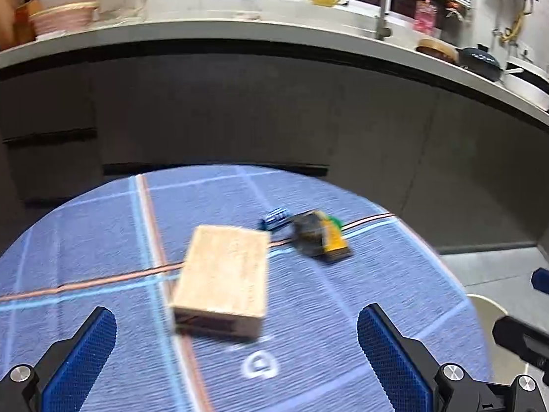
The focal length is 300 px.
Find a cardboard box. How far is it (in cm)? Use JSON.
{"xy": [225, 279], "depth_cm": 25.1}
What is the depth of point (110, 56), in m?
0.631
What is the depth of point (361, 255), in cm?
33.0
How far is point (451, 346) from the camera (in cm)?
22.3
